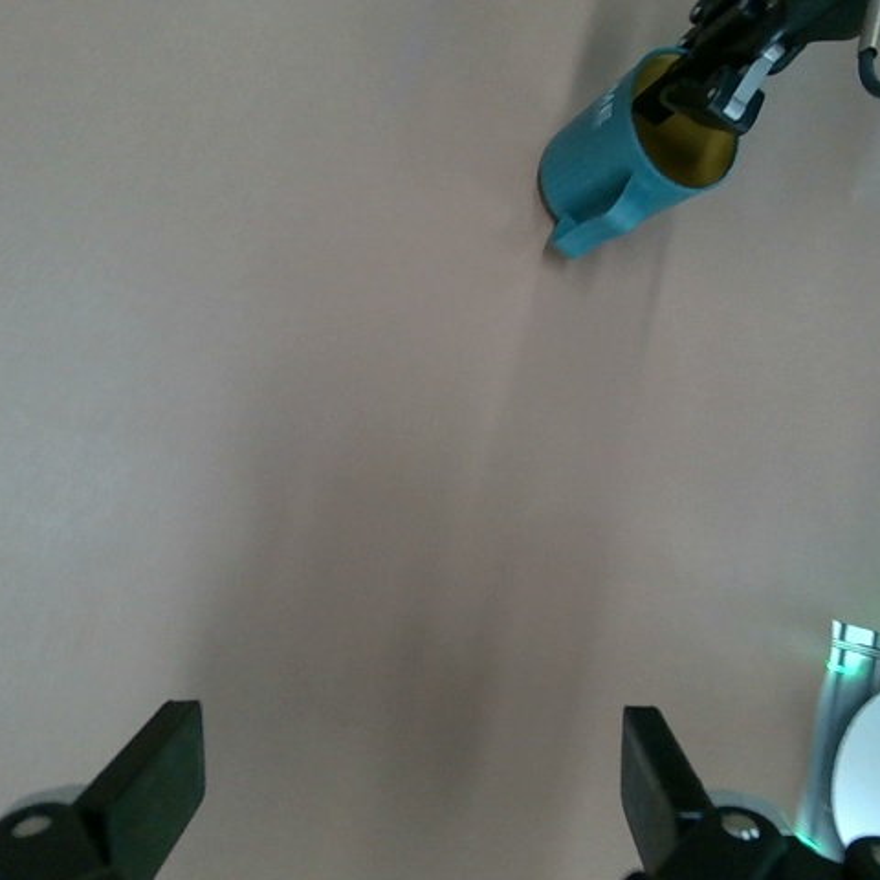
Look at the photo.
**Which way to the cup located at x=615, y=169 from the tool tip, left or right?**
Right

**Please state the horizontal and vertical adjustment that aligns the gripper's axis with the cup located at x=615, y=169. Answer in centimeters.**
9.6 cm to the right, then 19.7 cm up

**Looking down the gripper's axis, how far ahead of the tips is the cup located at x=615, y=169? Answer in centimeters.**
25.0 cm

